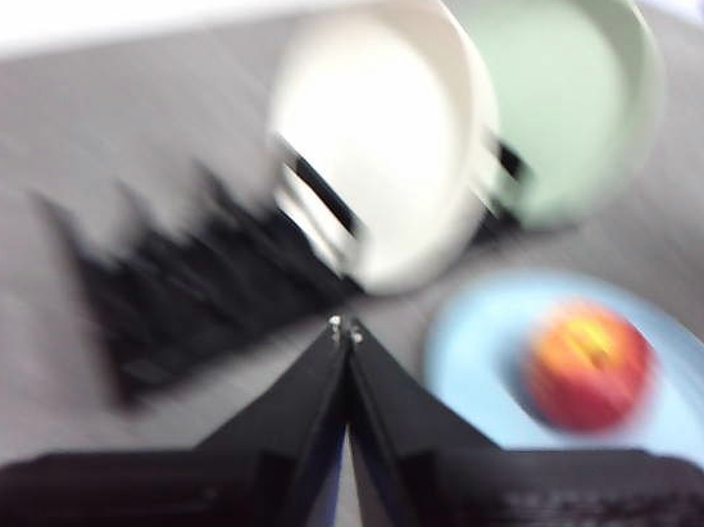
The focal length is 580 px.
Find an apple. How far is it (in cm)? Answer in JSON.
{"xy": [587, 373], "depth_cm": 33.2}
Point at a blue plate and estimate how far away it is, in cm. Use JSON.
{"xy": [690, 417], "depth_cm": 37.9}
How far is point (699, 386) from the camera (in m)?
0.390
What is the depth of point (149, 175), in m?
0.553
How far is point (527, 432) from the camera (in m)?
0.365
